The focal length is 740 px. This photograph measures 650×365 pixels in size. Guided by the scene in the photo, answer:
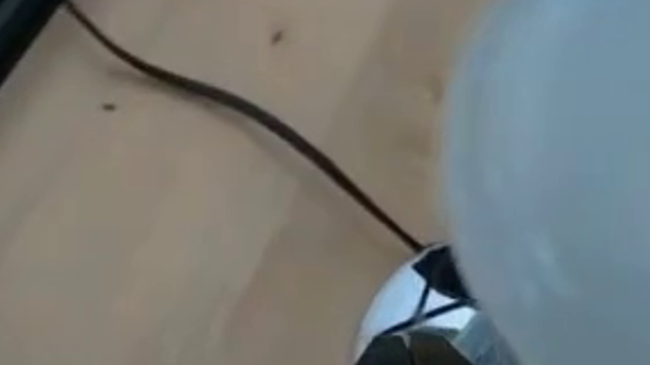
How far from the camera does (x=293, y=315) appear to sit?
0.272m

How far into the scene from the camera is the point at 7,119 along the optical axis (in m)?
0.310

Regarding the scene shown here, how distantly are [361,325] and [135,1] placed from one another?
179 mm

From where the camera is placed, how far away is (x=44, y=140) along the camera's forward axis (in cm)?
30.7

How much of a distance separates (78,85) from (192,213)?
79mm

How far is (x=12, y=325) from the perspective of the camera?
0.271 meters

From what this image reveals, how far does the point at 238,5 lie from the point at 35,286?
0.149 meters

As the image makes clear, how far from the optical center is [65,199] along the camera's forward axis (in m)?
0.297

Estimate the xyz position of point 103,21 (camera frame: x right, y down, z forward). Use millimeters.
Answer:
(-97, -70, 333)

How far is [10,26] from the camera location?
0.320m

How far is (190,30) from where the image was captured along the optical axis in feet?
1.084

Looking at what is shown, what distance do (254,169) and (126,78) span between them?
0.234ft

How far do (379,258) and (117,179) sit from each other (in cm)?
11.1

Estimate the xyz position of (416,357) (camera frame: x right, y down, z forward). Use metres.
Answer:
(0.012, 0.023, 0.094)

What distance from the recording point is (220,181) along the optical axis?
30.1 cm

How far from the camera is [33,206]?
0.295m

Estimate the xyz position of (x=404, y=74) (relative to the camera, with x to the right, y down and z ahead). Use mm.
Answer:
(34, -45, 317)
